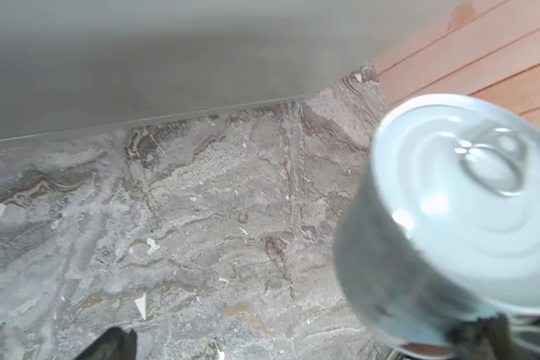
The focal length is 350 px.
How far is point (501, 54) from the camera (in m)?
0.63
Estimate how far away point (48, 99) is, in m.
0.23
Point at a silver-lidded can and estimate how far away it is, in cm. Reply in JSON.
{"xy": [473, 232], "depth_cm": 9.9}
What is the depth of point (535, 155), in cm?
12.4
